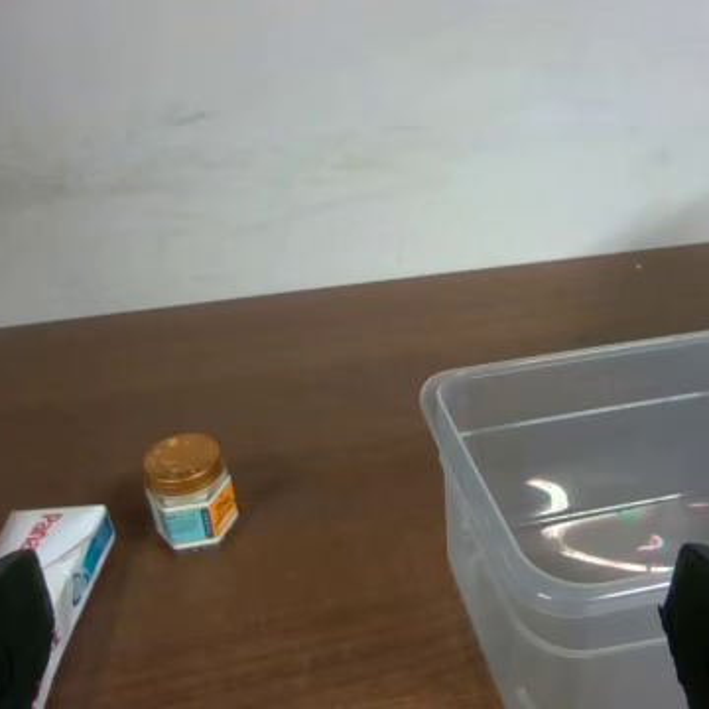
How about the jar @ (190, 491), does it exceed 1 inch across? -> Yes
